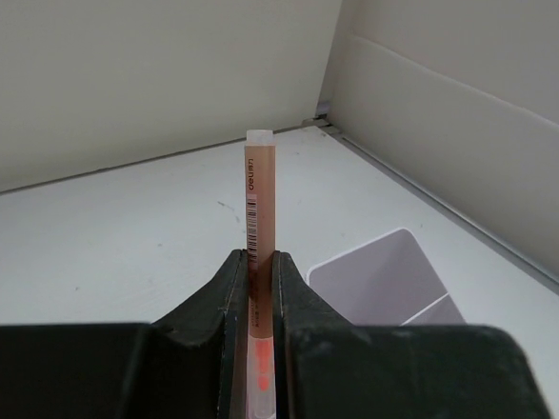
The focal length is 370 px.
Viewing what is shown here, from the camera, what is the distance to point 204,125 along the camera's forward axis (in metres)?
0.544

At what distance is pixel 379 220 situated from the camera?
0.479 meters

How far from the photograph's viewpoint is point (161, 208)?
426mm

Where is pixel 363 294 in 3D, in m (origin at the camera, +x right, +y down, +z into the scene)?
(0.061, 0.062, 0.268)

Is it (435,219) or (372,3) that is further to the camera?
(372,3)

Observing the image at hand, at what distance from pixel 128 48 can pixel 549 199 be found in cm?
54.1

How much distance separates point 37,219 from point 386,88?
1.714 ft

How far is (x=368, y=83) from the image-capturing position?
0.632 metres

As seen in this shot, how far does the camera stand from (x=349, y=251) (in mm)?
228

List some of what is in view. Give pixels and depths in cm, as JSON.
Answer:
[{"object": "pen", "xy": [260, 198], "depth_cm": 13.8}]

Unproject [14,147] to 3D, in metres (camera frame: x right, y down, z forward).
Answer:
(-0.290, -0.068, 0.405)

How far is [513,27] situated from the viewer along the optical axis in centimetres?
44.9

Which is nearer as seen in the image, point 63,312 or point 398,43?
point 63,312

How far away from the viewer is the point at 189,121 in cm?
52.4

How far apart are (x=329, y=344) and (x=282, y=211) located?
0.426 meters

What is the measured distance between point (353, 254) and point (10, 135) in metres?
0.387

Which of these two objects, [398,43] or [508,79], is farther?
[398,43]

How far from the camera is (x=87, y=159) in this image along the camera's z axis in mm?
464
